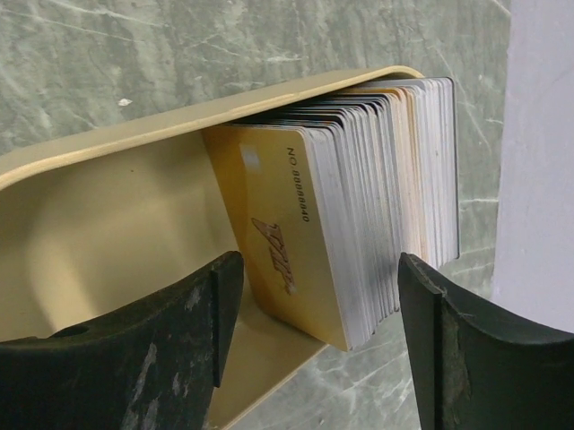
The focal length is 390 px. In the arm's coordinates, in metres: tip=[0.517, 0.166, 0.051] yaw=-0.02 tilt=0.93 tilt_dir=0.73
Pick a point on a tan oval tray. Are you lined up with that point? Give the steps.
Tan oval tray: at (88, 215)
Going straight down, the gripper lands at: (319, 261)
Gap right in the picture ≈ -0.066 m
Gap up in the picture ≈ 0.025 m
Picture right, in the arm's axes = (cos(yaw), sin(yaw)) = (cos(-0.02), sin(-0.02)) = (1.000, -0.020)
Picture up, in the arm's axes = (-sin(yaw), cos(yaw)) = (0.020, 1.000)
Move = gap right · picture right + gap up · picture up = -0.066 · (1.000, -0.020) + 0.025 · (0.020, 1.000) = (-0.066, 0.026) m
Goal = tip + move = (0.517, 0.166) + (-0.066, 0.026) = (0.451, 0.192) m
Length of the move = √((-0.066)² + 0.026²) = 0.071 m
Lined up (within 0.02 m)? 0.071 ≥ 0.02, so no
